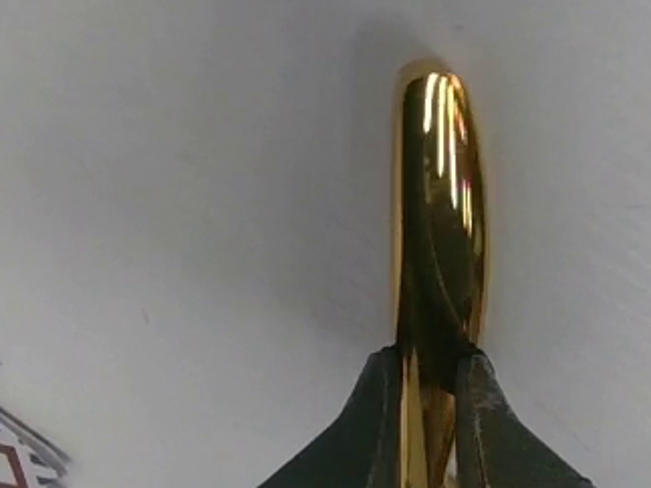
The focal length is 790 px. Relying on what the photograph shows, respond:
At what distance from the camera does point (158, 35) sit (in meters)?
0.134

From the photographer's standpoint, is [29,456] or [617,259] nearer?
[617,259]

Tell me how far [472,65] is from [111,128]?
0.066 metres

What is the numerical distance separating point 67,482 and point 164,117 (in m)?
0.122

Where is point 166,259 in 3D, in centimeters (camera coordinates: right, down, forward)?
(-3.1, 0.3, 16.2)

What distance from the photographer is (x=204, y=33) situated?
13.1cm

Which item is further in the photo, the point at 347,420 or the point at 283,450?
the point at 283,450

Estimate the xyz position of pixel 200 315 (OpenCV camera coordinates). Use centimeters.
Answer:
(-2.5, 1.5, 16.8)

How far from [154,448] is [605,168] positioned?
0.433 ft

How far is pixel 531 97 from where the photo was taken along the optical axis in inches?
4.69

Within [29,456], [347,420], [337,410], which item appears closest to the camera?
[347,420]

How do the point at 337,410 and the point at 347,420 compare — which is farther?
the point at 337,410

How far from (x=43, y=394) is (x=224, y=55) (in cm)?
10.8

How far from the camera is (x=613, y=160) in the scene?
0.394ft

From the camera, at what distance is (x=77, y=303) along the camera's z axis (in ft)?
0.582

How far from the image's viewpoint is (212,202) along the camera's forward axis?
150 millimetres

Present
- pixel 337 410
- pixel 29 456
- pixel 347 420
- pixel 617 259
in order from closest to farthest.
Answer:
pixel 347 420 → pixel 617 259 → pixel 337 410 → pixel 29 456

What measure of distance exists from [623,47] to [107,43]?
0.083m

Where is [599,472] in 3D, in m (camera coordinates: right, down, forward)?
(0.058, 0.048, 0.159)

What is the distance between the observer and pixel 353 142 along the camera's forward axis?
0.134 meters

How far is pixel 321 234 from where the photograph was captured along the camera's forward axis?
0.147 metres

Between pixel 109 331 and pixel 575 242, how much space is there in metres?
0.103

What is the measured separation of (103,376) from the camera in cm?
18.9
